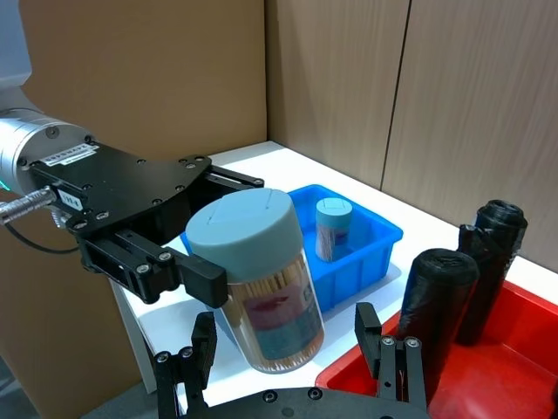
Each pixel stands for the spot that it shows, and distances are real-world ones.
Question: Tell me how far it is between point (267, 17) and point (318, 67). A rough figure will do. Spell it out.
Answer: one hundred ninety-seven millimetres

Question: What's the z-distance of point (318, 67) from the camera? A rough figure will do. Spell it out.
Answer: seven hundred twenty-three millimetres

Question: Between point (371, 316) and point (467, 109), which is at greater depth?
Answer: point (467, 109)

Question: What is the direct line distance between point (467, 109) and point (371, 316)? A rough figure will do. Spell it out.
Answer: four hundred seventy-seven millimetres

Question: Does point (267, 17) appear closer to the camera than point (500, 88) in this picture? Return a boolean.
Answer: false

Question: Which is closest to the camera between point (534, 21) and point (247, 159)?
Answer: point (534, 21)

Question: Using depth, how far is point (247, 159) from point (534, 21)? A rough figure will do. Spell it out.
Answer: five hundred seventy-nine millimetres

